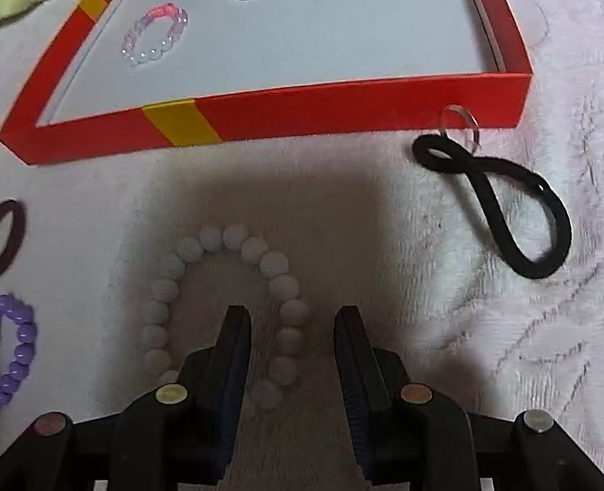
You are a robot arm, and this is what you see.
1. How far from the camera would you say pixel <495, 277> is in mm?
122
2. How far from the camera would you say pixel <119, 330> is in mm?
149
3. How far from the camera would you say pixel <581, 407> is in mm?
100
